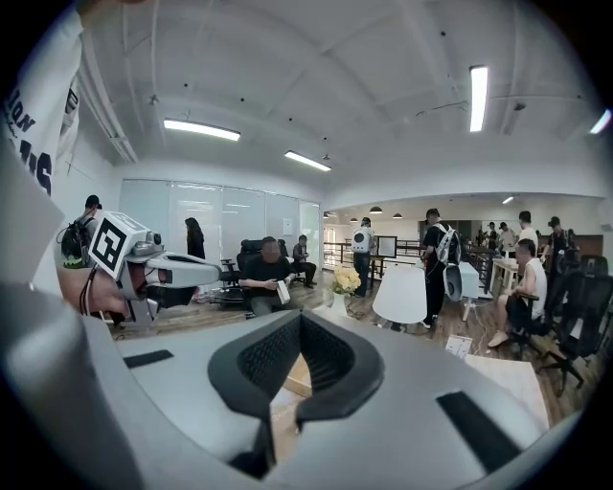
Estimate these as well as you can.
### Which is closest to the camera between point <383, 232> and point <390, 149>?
Point <390, 149>

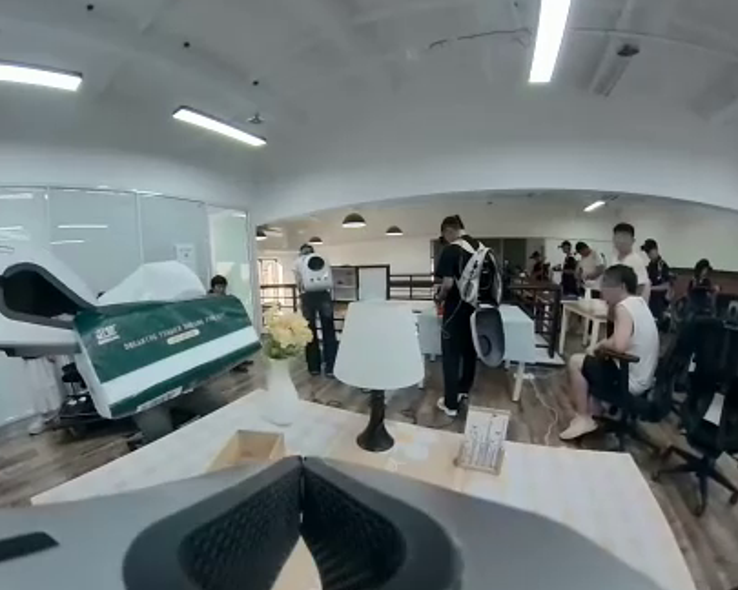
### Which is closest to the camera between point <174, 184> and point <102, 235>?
Point <102, 235>

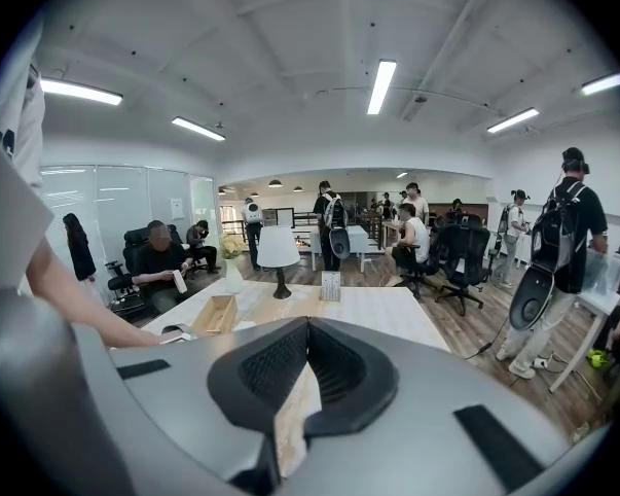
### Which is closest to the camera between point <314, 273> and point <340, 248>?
Point <340, 248>

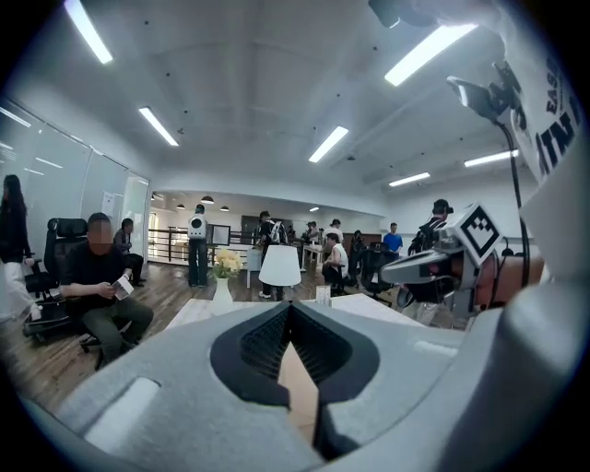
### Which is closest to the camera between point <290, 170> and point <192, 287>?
Point <192, 287>

